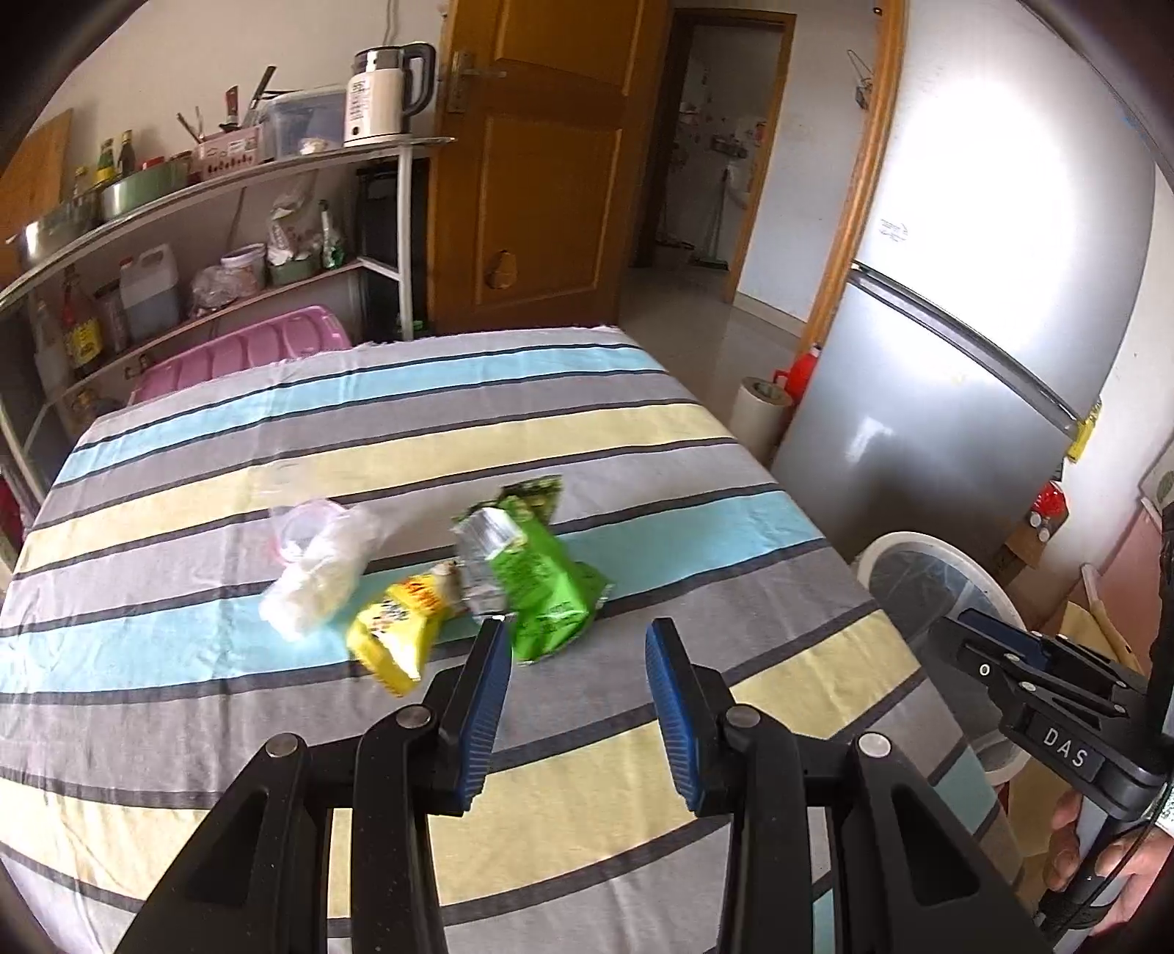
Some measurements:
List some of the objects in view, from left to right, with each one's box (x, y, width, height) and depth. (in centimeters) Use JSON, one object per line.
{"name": "pink plastic stool", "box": [128, 305, 223, 100], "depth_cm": 79.2}
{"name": "clear plastic container", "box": [220, 243, 46, 51], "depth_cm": 75.5}
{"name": "clear plastic bag", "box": [259, 505, 125, 136], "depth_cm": 15.9}
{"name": "clear plastic container", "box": [271, 498, 75, 66], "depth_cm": 20.4}
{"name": "yellow snack wrapper", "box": [346, 563, 113, 133], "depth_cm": 15.6}
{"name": "green snack bag", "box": [458, 496, 151, 166], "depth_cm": 17.6}
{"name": "white trash can", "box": [853, 532, 176, 255], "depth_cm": 35.2}

